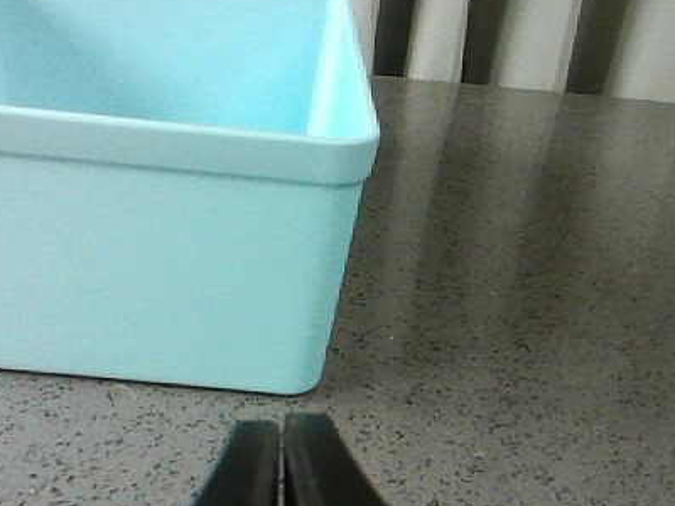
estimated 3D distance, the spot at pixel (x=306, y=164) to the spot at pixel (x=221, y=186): 1.1 in
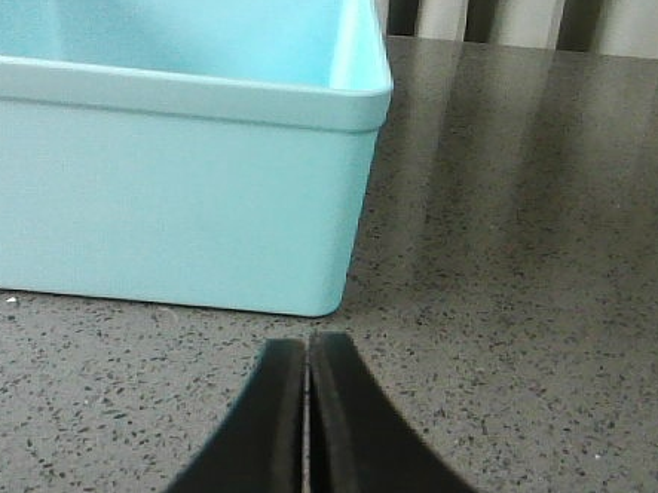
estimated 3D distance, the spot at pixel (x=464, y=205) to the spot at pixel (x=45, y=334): 9.3 in
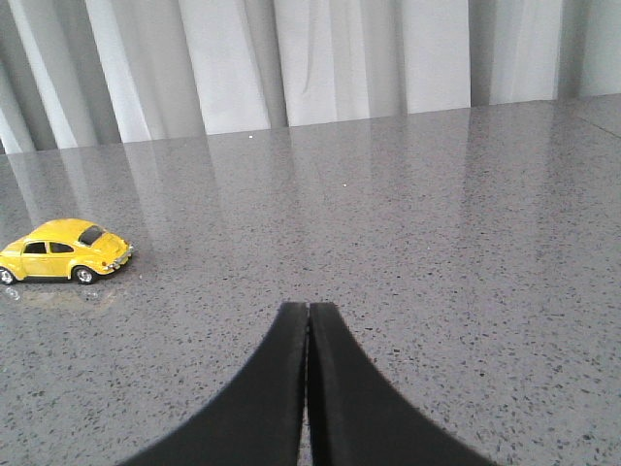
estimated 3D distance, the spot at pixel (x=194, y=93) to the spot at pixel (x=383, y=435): 29.8 in
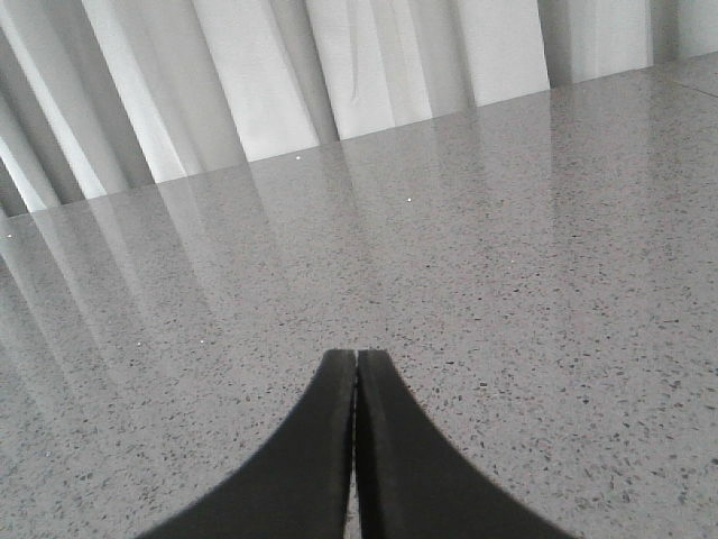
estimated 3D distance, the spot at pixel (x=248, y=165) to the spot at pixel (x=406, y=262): 16.3 in
